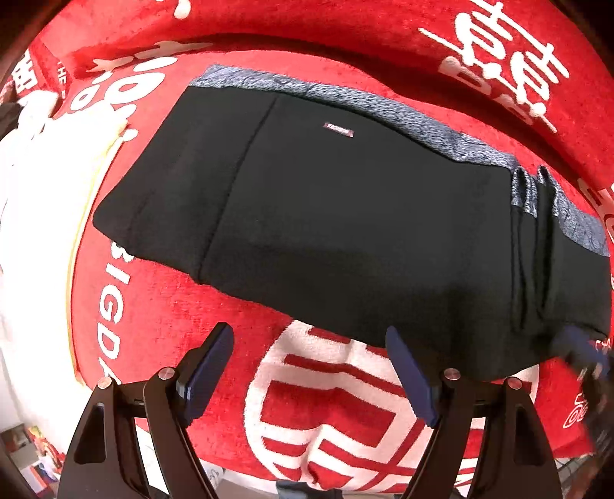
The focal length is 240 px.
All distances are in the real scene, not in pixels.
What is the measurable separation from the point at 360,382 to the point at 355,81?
300 millimetres

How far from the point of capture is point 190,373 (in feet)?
0.230

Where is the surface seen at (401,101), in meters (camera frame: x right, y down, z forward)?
(0.110, -0.190, 0.219)

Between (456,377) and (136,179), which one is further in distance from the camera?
(136,179)

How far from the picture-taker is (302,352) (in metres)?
0.166

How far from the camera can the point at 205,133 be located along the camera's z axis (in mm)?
147

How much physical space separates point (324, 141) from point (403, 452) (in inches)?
10.63

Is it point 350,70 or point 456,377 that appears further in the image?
point 350,70

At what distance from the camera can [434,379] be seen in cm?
6.7

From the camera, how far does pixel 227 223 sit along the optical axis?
142 mm

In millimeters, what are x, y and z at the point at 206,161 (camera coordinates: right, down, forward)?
(-71, -70, 144)

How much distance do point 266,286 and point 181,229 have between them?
0.220 feet

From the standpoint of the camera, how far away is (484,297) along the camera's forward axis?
0.470 ft

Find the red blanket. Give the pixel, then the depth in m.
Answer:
(161,307), 0.157 m

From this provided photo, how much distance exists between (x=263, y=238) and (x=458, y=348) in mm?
161

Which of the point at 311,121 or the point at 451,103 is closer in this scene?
the point at 311,121

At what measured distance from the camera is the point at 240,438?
6.15 inches

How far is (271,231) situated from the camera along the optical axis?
0.483 ft
